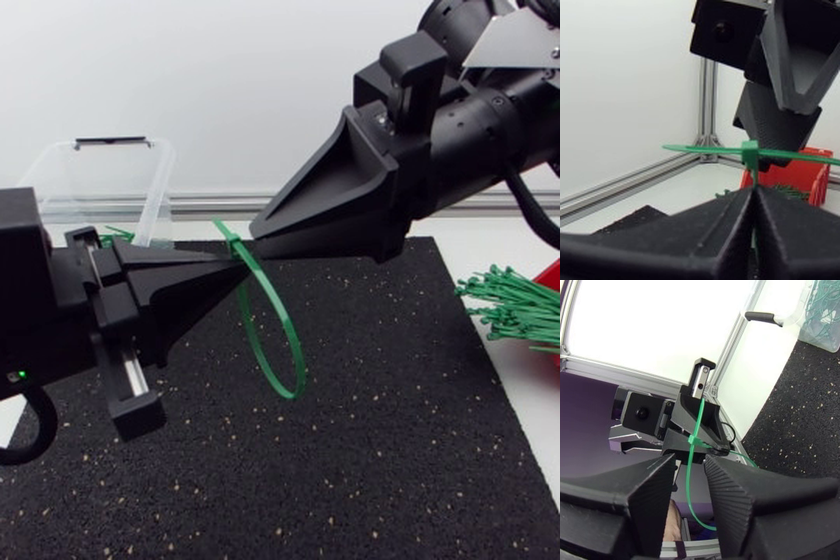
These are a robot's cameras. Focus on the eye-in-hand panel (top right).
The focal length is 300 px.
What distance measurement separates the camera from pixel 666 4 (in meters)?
0.753

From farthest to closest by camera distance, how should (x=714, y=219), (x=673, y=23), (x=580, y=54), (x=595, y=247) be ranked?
(x=673, y=23) → (x=580, y=54) → (x=714, y=219) → (x=595, y=247)

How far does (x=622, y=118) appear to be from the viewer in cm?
72.3

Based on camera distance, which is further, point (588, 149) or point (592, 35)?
point (588, 149)

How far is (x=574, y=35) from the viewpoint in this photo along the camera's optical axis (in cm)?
56.5

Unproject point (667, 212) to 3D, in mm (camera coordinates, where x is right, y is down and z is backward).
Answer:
(-73, 158, -654)

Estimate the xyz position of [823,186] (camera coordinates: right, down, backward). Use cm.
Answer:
(25.8, 10.4, -60.3)

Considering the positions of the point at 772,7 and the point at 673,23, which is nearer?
the point at 772,7

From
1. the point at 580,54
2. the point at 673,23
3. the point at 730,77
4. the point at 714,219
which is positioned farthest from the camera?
the point at 730,77

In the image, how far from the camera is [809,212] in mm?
73

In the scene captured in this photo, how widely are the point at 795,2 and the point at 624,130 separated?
63.6cm

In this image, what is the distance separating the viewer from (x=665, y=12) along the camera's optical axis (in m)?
0.755

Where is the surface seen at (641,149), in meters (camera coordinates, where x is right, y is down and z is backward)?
(-0.156, 0.026, -0.794)

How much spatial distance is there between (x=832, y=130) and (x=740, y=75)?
31.7 cm

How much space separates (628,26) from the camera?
674 mm

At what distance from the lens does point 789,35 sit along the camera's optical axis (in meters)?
0.150

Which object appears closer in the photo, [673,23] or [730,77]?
[673,23]

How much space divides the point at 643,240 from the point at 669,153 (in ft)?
2.743

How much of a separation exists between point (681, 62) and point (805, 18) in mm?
731

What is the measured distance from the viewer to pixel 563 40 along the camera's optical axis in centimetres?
54.7

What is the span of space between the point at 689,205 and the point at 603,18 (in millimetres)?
461

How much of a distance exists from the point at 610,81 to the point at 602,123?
0.324 feet

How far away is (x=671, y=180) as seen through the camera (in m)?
0.824
